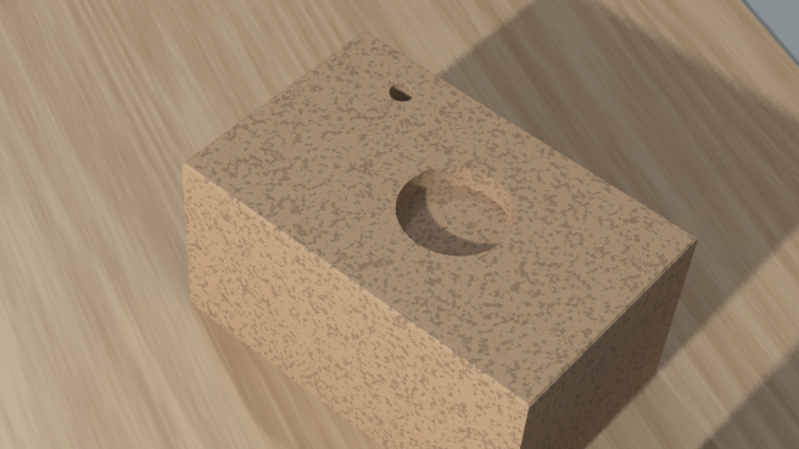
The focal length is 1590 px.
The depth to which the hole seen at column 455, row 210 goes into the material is 5 millimetres.
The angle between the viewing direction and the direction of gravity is 42°.
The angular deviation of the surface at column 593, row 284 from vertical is 90°.
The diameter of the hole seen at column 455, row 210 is 23 millimetres.
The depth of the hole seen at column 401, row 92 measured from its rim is 4 millimetres.
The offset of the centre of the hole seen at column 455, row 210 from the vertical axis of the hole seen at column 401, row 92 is 34 millimetres.
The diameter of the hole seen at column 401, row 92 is 5 millimetres.
